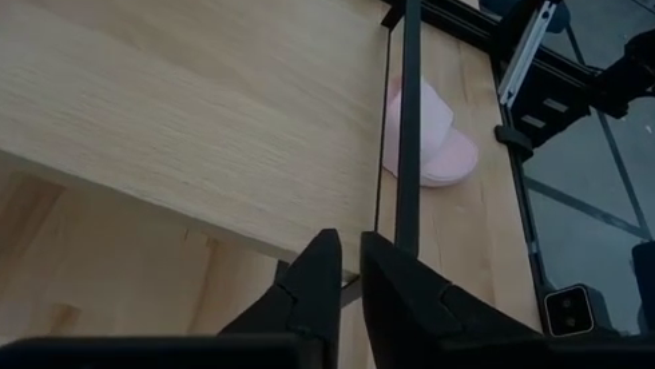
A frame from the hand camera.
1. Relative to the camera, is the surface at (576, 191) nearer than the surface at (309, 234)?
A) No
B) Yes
A) No
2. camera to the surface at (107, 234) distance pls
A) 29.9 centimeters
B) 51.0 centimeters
A) 29.9 centimeters
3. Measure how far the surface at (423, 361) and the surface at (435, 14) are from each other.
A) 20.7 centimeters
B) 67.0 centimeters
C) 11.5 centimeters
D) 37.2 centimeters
B) 67.0 centimeters
